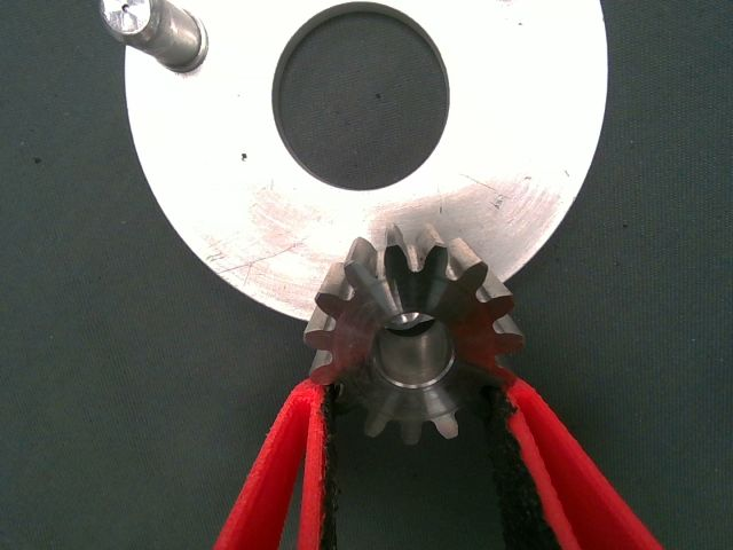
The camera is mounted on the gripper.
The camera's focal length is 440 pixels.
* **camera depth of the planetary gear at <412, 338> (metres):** 0.093
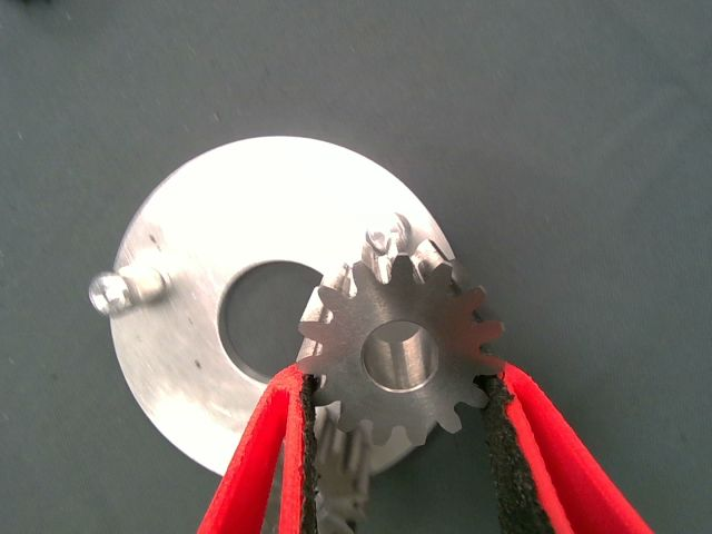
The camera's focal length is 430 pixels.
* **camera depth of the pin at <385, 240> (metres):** 0.134
